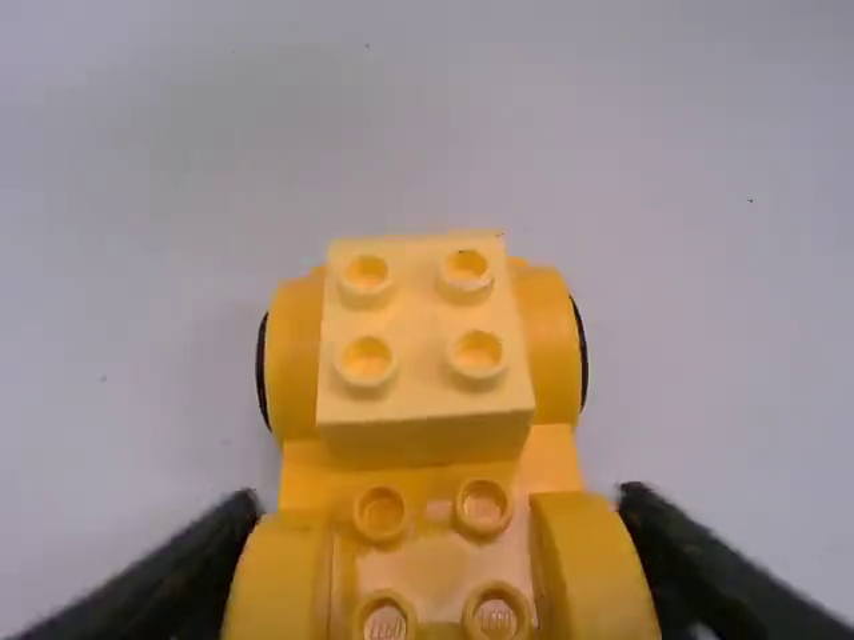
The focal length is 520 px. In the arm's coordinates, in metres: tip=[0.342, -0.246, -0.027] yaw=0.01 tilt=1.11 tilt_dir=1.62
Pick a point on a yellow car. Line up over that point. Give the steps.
Yellow car: pixel (435, 567)
Where the gripper would land: (441, 514)
Error right in the image ≈ 0.000 m
Error up in the image ≈ -0.011 m
Image right, in the arm's axes = (cos(yaw), sin(yaw)) = (cos(0.01), sin(0.01)) = (1.000, 0.010)
Image up, in the arm's axes = (-sin(yaw), cos(yaw)) = (-0.010, 1.000)
Move = error right × image right + error up × image up = 0.000 × (1.000, 0.010) + (-0.011) × (-0.010, 1.000) = (0.000, -0.011) m
New position = tip + move = (0.342, -0.246) + (0.000, -0.011) = (0.342, -0.257) m
Distance to move = √(0.000² + (-0.011)²) = 0.011 m
Lined up before the move (within 0.02 m)? 0.011 < 0.02, so yes
